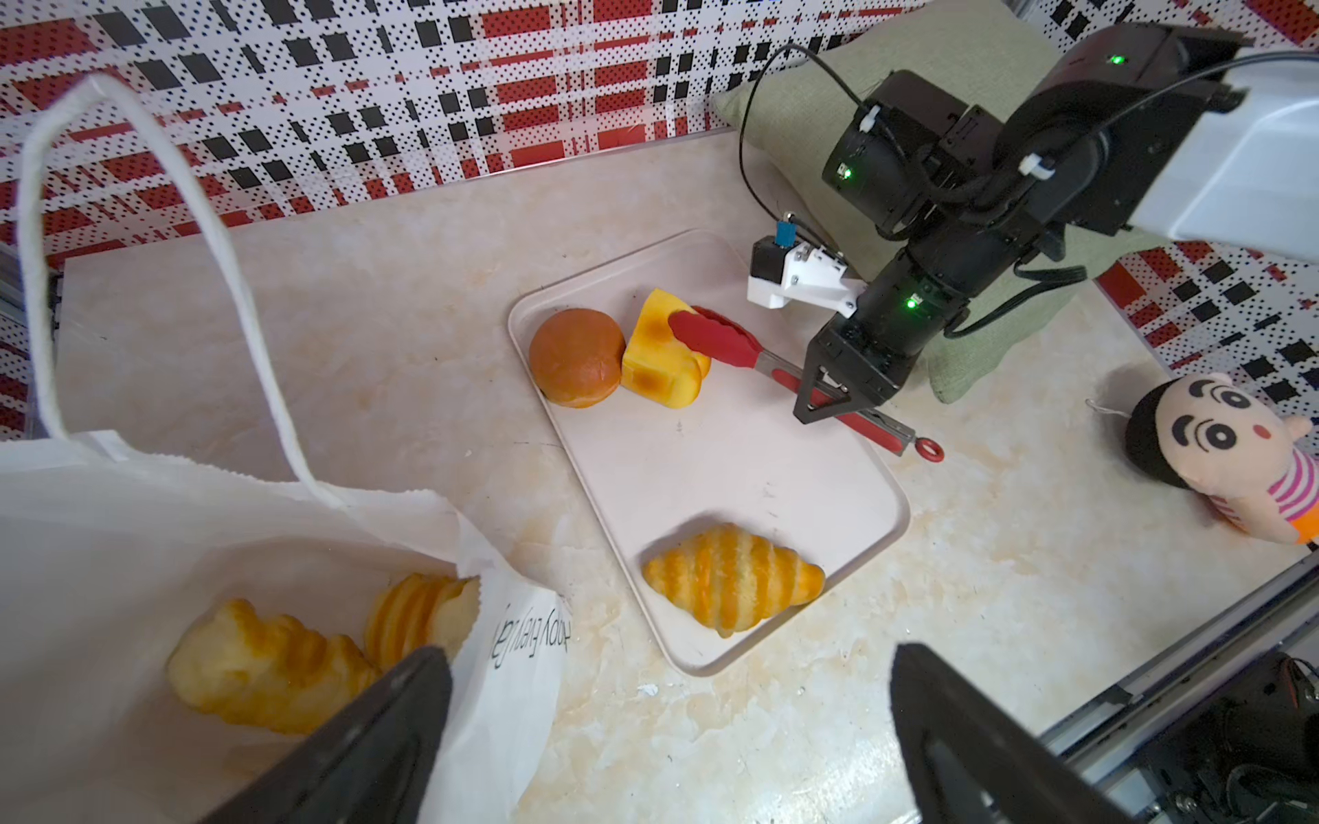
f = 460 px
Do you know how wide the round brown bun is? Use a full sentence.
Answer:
For the round brown bun, the width is 86 millimeters.
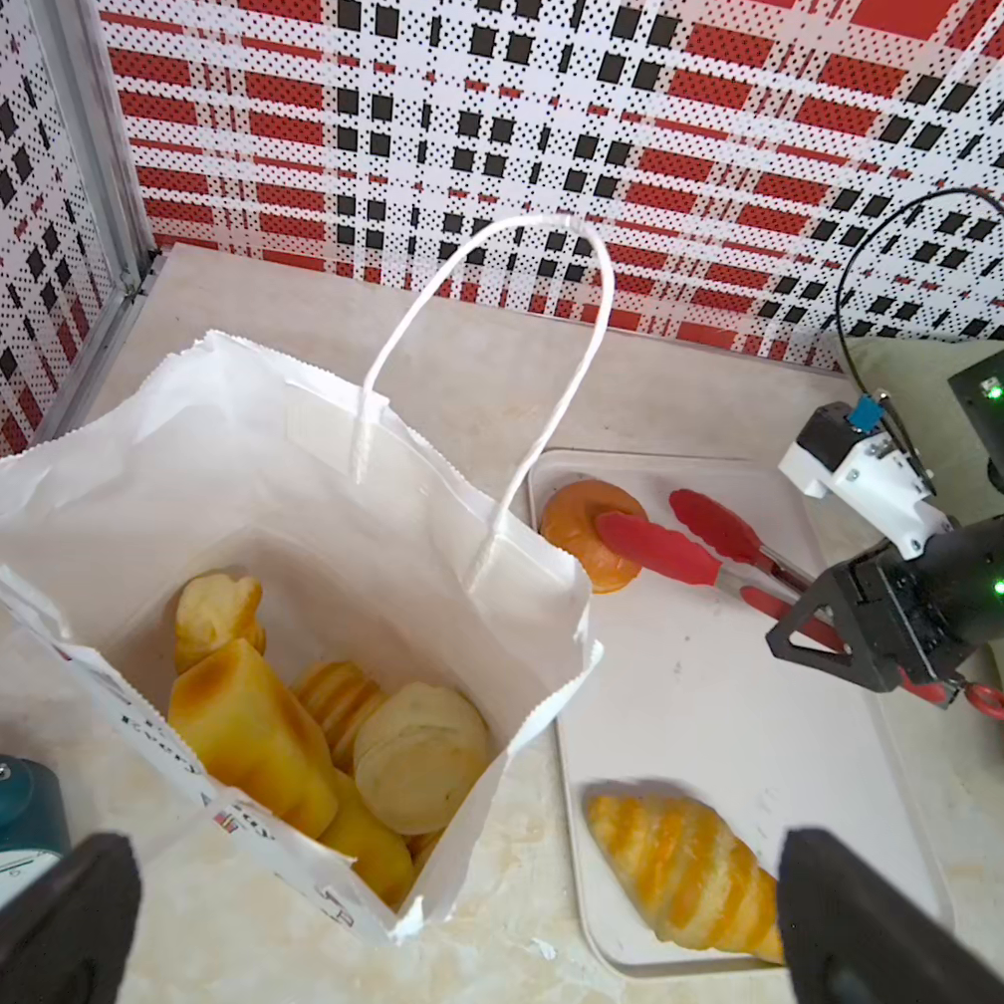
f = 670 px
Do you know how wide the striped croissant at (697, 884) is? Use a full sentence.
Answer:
For the striped croissant at (697, 884), the width is 77 millimeters.
